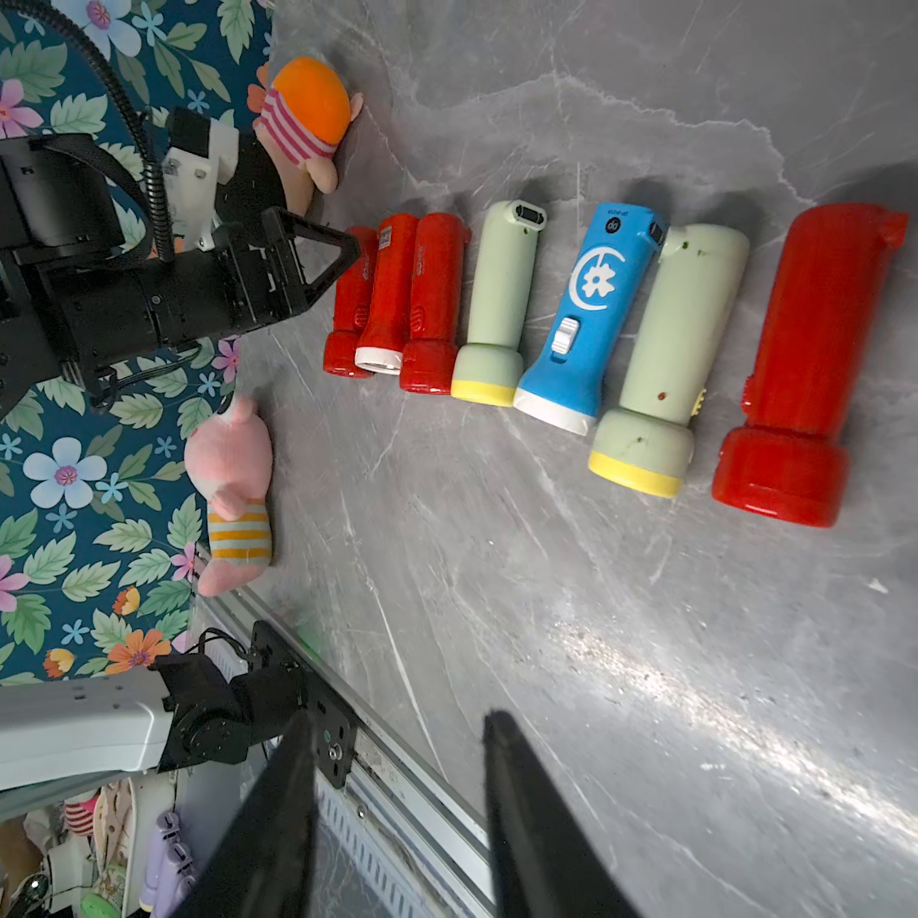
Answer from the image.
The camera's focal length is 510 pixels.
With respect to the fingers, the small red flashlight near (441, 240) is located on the right.
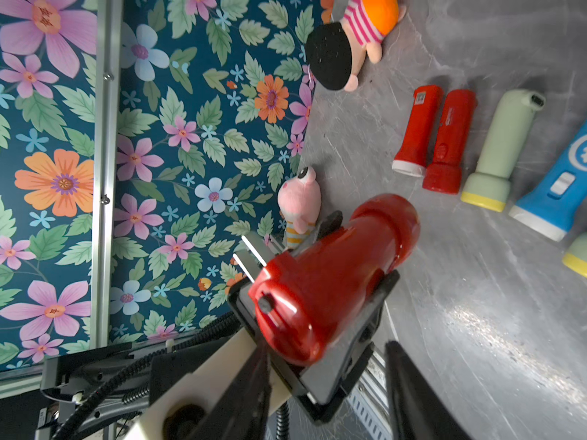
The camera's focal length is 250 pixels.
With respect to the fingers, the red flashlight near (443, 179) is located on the right.
